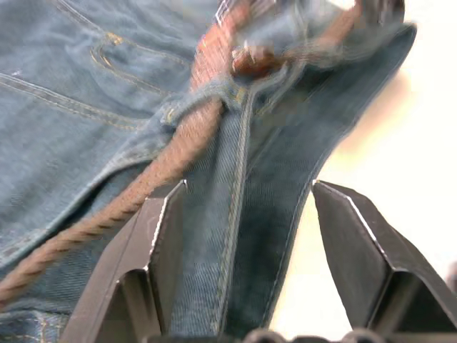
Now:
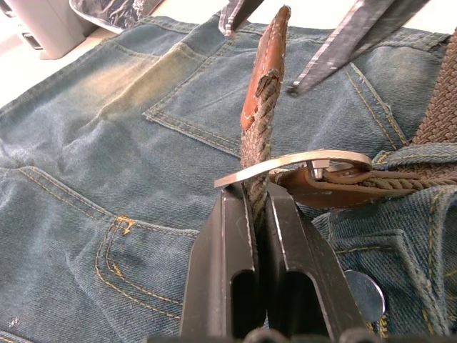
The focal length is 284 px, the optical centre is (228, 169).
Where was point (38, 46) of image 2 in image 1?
out of view
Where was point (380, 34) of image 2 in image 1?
out of view
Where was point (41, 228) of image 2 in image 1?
[39, 24]
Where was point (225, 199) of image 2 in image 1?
moved
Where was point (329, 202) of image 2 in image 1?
on the gripper
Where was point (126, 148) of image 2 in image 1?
out of view
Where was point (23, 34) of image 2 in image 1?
out of view
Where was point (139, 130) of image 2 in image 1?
out of view
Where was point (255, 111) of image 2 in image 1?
moved
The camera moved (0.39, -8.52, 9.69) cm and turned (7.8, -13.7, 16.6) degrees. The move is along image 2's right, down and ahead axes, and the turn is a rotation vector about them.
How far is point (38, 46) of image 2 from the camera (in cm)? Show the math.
Same point in image 1: out of view, so can't triangulate
Depth ≈ 41.7 cm
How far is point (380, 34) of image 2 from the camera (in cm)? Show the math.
Same point in image 1: out of view, so can't triangulate
Depth ≈ 8.5 cm
